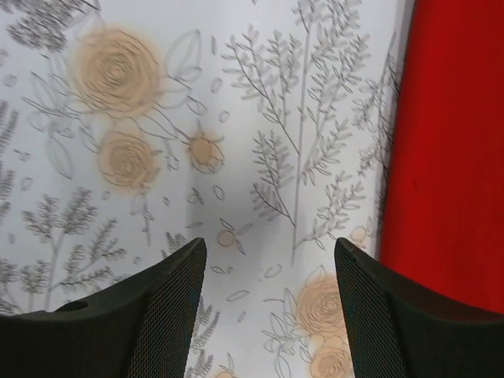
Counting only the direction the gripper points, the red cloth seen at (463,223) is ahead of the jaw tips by 3.9 centimetres.
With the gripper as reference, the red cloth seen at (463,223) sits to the right.
